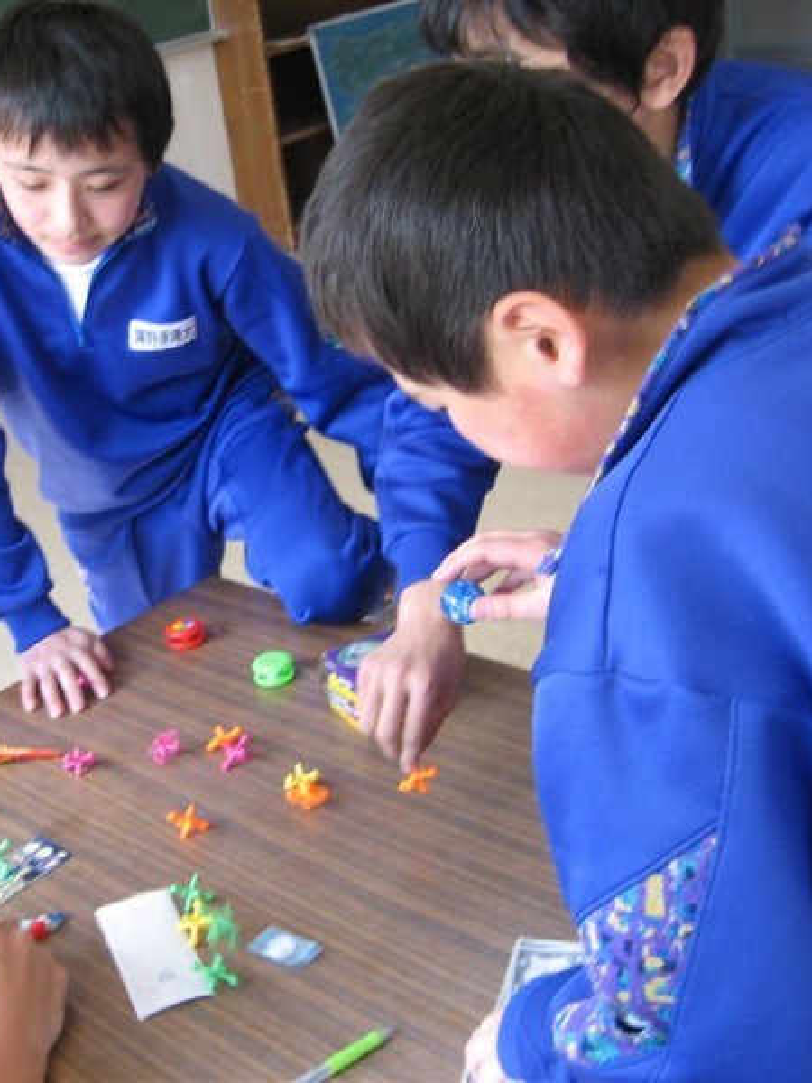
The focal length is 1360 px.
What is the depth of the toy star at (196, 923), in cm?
100.4
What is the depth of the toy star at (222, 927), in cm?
99.7
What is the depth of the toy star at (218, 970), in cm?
95.9
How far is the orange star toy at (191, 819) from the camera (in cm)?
112.2
